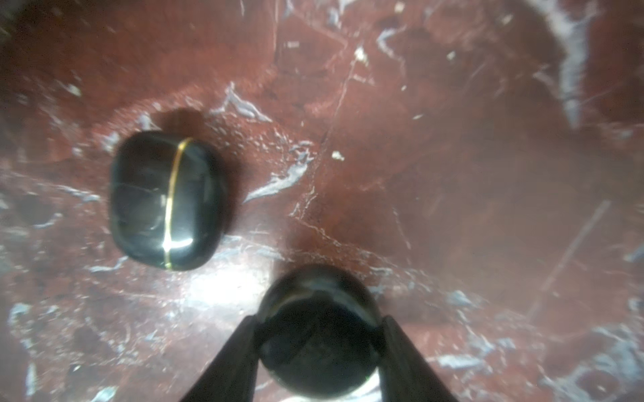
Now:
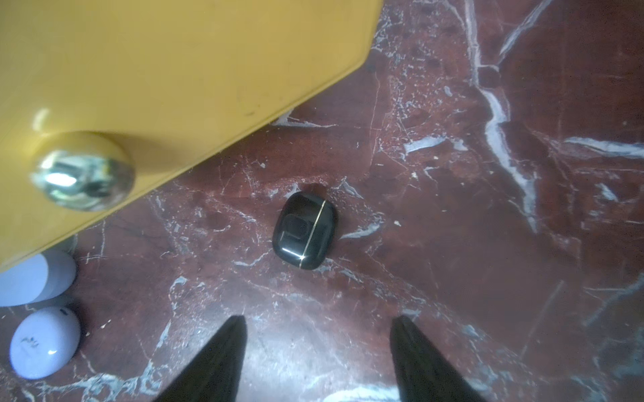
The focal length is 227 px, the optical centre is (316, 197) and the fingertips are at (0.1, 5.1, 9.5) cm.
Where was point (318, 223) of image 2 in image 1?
[178, 189]
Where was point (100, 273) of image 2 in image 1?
out of view
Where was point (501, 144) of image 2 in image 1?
out of view
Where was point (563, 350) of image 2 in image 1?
[589, 299]
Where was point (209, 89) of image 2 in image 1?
out of view
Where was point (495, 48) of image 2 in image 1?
out of view
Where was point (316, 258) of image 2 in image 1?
[199, 245]
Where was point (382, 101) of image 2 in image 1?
out of view
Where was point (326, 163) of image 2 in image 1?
[191, 63]
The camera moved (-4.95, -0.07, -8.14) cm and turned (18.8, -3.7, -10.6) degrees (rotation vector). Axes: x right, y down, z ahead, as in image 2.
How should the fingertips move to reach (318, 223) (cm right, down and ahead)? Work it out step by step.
Match in image 1: (178, 189)
Lens distortion: small
Corrected for the turn = (178, 189) rotated by (-18.8, 3.7, 10.6) degrees = (191, 240)
Disparity in x = 191 - 318 = -127 px
Pixels from centre = 191 - 316 = -125 px
Depth = (focal length * move right - pixels from centre * move ahead) / disparity = (227 * (-4.95) - (-125) * (-8.14)) / (-127) = (-1123.65 - 1017.5) / (-127) = -2141.15 / (-127) = 16.9 cm
Right of the camera = (x - centre x) * depth / focal length = (318 - 316) * 16.9 / 227 = 0.1 cm
Down from the camera = (y - centre y) * depth / focal length = (223 - 197) * 16.9 / 227 = 1.9 cm
Offset = (right, down, depth) - fingertips = (0.1, 1.9, 16.9) - (0.1, 5.1, 9.5) = (0.0, -3.2, 7.4) cm
Between the fingers? no
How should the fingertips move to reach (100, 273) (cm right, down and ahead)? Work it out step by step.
Match in image 1: out of view, so can't triangulate
Estimated depth ~ 20.5 cm
Right of the camera ~ -19.6 cm
Down from the camera ~ 6.4 cm
Offset = (right, down, depth) - fingertips = (-19.6, 6.4, 20.5) - (0.1, 5.1, 9.5) = (-19.7, 1.3, 11.0) cm
Between the fingers? no
